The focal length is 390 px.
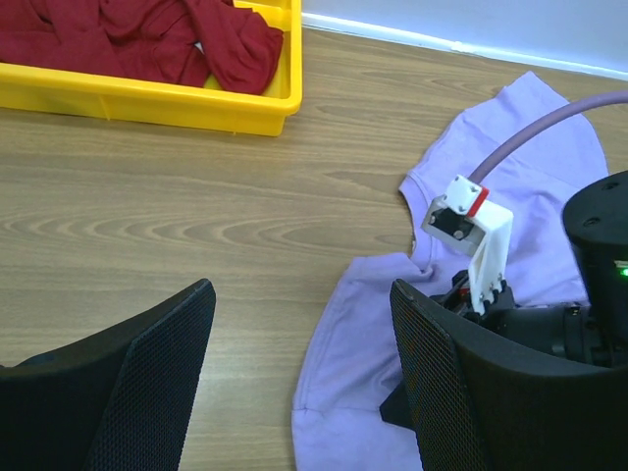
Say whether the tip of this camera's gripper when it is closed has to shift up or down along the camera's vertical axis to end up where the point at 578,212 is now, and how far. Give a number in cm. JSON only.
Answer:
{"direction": "up", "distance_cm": 3.1}

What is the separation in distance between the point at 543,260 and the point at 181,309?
0.415 meters

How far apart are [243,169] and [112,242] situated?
0.471 feet

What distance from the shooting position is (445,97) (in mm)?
507

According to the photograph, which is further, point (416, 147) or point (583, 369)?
point (416, 147)

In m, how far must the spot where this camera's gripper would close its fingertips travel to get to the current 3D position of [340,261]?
0.230

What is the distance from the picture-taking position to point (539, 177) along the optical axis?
470 mm

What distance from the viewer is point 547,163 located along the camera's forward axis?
485mm

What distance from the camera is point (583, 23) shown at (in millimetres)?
547

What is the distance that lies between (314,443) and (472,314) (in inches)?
6.68

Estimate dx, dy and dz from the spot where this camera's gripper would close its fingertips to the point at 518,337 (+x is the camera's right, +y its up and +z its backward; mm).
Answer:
(122, -37, -69)

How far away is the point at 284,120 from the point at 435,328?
0.338 metres

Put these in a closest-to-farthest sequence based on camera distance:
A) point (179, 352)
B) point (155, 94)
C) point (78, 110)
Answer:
point (179, 352), point (155, 94), point (78, 110)

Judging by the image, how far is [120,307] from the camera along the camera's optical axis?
32.0 cm

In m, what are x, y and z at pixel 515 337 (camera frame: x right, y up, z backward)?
(0.115, -0.056, -0.219)

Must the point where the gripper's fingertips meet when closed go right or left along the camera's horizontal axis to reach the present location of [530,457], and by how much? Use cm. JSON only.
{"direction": "right", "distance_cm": 4.0}

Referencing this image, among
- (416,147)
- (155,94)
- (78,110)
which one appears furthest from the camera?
(416,147)

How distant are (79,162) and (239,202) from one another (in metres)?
0.157

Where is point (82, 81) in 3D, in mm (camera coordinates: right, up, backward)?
(-204, 138, -332)

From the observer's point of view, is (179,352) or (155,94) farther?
(155,94)

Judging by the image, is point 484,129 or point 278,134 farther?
point 484,129

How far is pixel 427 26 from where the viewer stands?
21.59 inches

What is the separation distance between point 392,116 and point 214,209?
0.817 feet

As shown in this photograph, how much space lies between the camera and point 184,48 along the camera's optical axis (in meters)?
0.420

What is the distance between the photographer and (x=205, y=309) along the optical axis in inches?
5.48

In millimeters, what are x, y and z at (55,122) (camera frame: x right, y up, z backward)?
(-261, 118, -379)

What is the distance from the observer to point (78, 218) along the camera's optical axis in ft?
1.130
